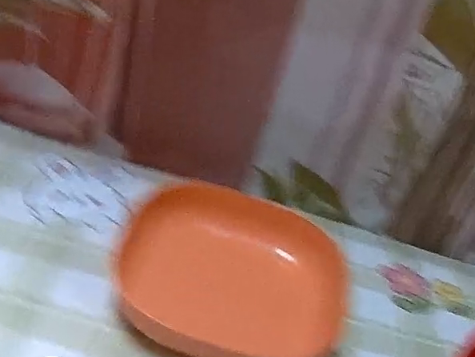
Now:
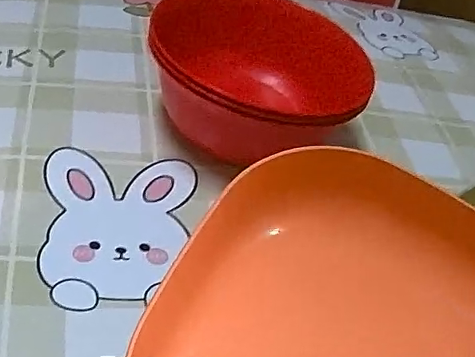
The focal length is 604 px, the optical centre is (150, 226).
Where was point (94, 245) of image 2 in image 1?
out of view
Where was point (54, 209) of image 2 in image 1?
out of view
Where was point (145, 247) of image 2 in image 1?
out of view
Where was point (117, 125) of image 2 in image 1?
out of view
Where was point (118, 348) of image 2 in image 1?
out of view
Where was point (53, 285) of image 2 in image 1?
out of view
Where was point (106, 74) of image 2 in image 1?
out of view
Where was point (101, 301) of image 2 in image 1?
out of view
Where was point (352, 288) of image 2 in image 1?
out of view
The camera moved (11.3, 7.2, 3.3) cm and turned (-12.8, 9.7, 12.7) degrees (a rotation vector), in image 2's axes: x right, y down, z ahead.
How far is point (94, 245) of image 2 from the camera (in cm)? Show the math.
In image 1: out of view, so can't triangulate
Depth ≈ 24.5 cm
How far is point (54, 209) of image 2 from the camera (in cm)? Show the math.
In image 1: out of view, so can't triangulate
Depth ≈ 25.5 cm
